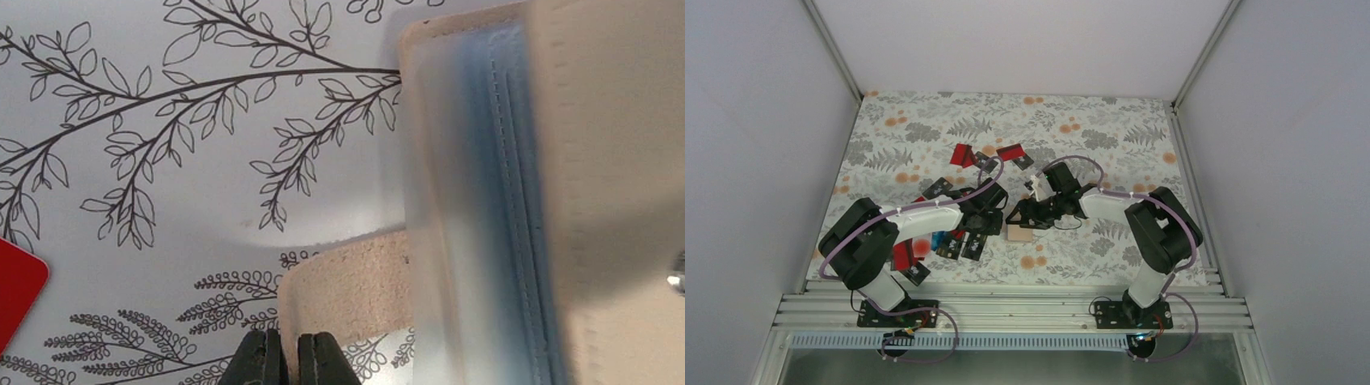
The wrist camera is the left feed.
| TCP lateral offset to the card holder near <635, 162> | Right by 6 centimetres |
